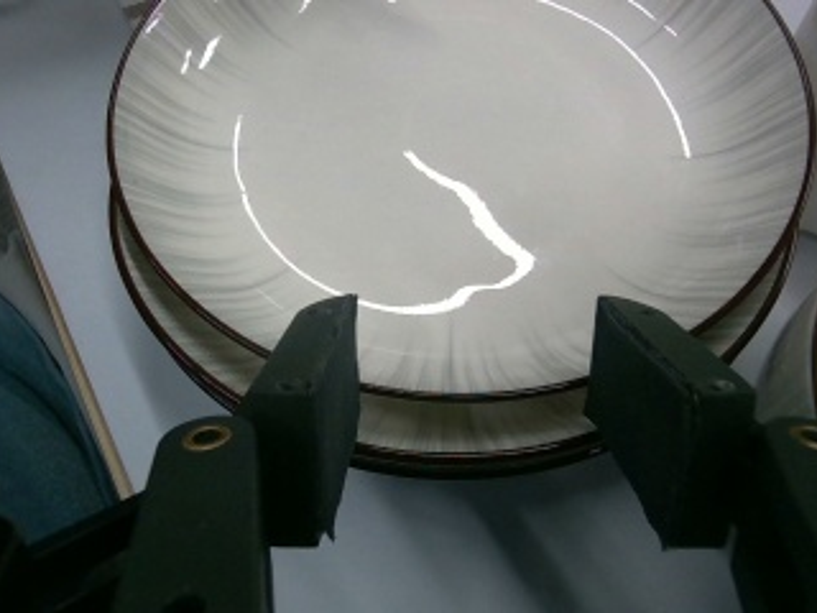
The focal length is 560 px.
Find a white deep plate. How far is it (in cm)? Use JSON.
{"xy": [478, 162], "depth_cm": 17.5}
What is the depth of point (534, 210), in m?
0.167
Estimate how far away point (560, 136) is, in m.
0.176
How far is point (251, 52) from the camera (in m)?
0.175
